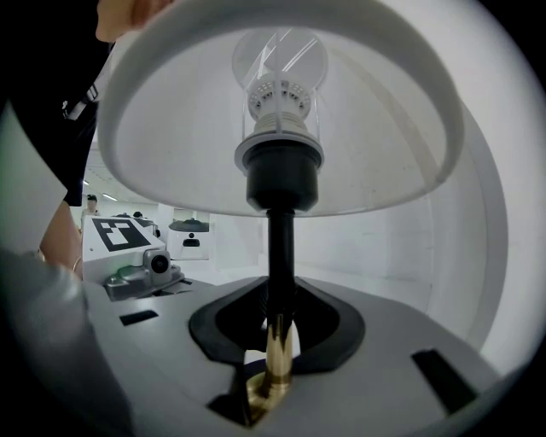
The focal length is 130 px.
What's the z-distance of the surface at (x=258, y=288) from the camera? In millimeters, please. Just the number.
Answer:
87
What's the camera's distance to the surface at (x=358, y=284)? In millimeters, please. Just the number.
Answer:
262
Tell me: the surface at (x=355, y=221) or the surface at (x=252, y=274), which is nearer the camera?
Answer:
surface at (x=355, y=221)
